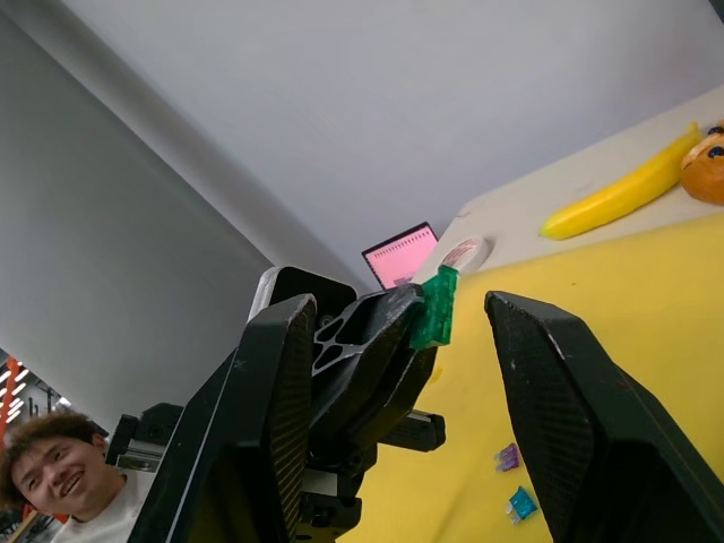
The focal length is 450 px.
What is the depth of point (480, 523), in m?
0.294
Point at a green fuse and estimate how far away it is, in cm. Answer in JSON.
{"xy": [433, 328], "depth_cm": 10.0}
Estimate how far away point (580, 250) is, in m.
0.459
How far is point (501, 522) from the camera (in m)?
0.283
